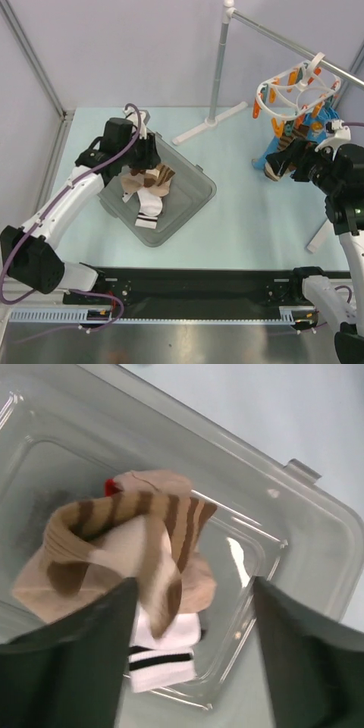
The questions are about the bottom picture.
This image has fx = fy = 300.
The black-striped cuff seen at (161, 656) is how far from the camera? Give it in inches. It's roughly 12.7 inches from the lens.
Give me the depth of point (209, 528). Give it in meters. I'd say 0.347 meters.
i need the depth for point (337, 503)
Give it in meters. Estimated at 0.279 meters.
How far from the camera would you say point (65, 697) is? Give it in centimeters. Depth: 6.9 centimeters.
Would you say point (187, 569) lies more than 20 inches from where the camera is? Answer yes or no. no
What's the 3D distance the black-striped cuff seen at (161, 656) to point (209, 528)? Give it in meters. I get 0.154 meters.
